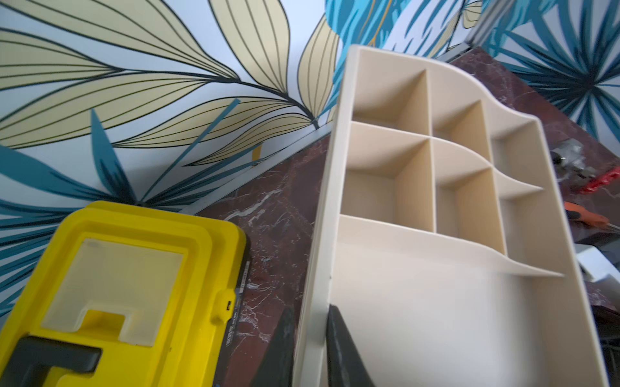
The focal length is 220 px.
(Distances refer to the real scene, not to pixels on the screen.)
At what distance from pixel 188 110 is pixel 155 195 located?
154 millimetres

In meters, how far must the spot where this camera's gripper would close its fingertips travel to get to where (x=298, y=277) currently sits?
0.277

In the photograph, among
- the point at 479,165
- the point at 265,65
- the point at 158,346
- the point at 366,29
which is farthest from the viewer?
the point at 366,29

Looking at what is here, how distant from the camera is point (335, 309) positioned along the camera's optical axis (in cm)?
8.8

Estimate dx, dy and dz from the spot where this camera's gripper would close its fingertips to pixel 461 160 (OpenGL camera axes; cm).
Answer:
(10.3, 7.1, -5.1)

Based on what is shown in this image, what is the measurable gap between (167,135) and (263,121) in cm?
14.5

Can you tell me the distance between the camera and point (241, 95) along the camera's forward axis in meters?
0.306

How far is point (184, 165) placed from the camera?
33.5cm

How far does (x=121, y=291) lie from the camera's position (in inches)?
7.25

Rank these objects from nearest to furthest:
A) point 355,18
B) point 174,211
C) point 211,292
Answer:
point 211,292 → point 355,18 → point 174,211

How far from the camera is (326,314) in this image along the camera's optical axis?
3.38 inches

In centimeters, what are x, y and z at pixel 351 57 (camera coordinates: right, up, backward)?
(2.8, 8.3, -14.2)

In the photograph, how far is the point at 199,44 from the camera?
229 millimetres

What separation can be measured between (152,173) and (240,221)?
0.148m

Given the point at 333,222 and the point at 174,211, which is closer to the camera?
the point at 333,222

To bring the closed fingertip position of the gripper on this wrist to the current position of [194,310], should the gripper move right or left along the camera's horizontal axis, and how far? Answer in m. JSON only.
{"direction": "left", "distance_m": 0.095}

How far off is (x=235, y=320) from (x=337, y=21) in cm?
42.6

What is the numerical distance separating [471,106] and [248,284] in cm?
35.5

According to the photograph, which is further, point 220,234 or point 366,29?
point 366,29

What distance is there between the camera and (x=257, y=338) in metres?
0.327

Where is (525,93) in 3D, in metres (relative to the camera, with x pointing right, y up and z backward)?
(0.528, 0.227, -0.528)

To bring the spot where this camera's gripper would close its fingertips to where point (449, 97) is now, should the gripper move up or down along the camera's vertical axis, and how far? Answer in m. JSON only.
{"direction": "up", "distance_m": 0.120}

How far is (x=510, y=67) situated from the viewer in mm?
589

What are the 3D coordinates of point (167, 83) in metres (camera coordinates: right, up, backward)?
(-0.155, 0.112, -0.237)

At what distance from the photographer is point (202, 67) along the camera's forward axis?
247mm

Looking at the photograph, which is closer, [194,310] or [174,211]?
[194,310]

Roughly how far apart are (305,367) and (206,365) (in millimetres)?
160
